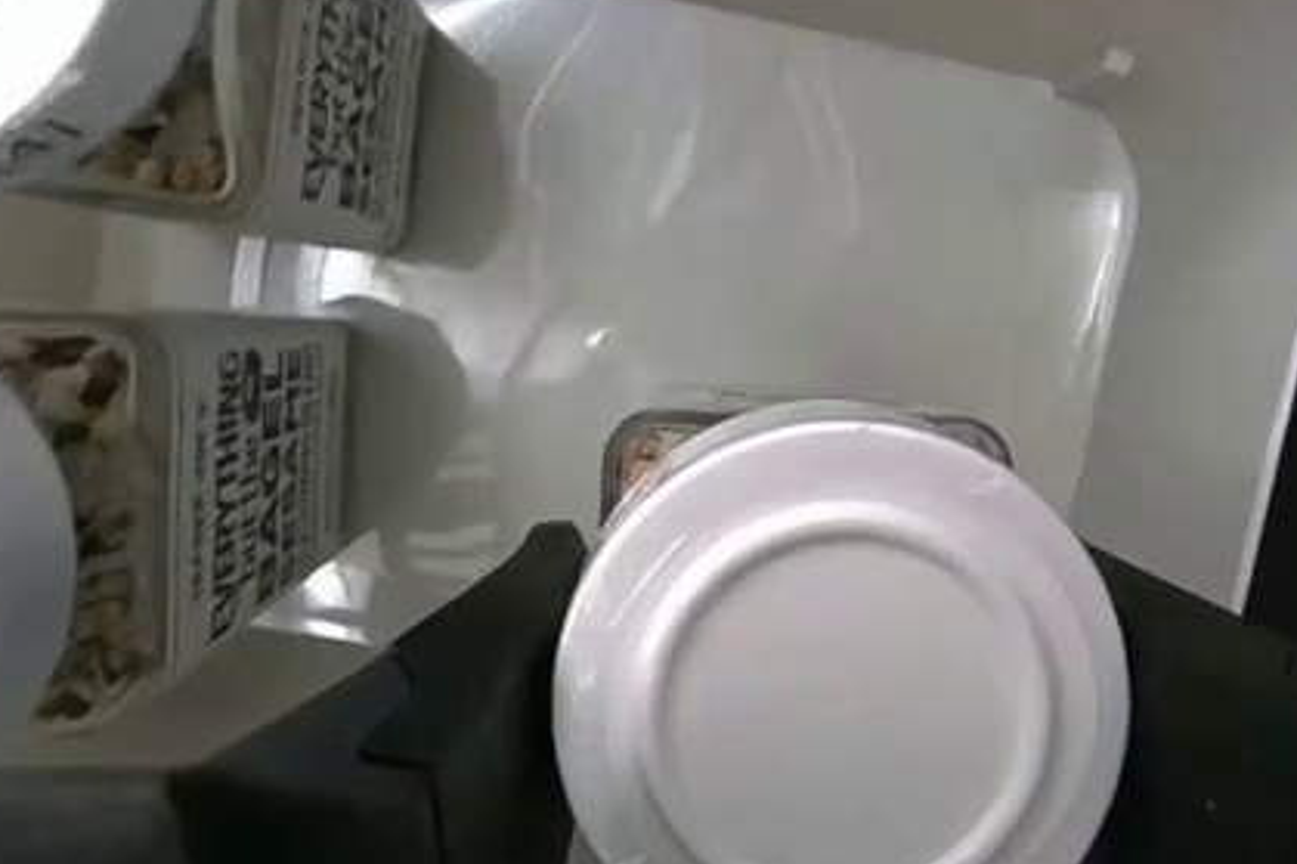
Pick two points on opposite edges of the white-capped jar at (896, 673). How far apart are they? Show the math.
Physical size ≈ 4.4 cm
Opposite edges: (555, 673), (1128, 673)
Apparent size = 1128 - 555 = 573 px
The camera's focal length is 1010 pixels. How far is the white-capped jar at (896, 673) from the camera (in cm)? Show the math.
Distance = focal length * physical size / apparent size = 1010 * 4.4 / 573 = 7.8 cm
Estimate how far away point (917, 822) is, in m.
0.075
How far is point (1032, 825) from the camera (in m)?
0.075
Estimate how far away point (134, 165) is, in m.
0.092
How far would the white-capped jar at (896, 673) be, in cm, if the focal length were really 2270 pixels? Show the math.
Distance = focal length * physical size / apparent size = 2270 * 4.4 / 573 = 17.4 cm
